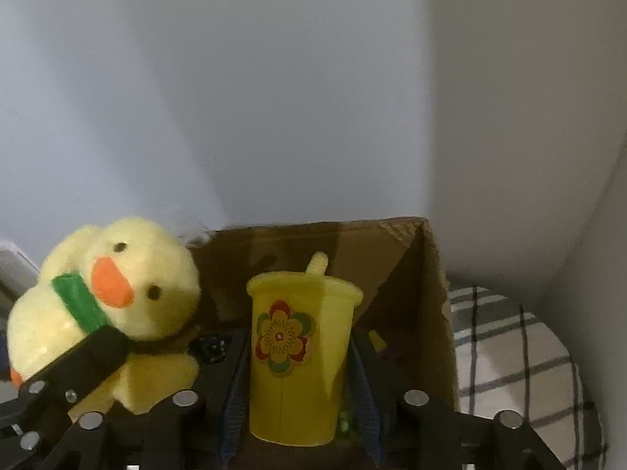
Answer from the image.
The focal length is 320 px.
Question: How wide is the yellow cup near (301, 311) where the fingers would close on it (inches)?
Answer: 1.1 in, roughly.

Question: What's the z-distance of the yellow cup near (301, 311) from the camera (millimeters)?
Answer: Around 91 mm.

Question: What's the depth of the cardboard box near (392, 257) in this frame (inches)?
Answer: 6.6 in or so.

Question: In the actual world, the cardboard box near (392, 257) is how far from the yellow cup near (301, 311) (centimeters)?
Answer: It's about 9.2 cm.

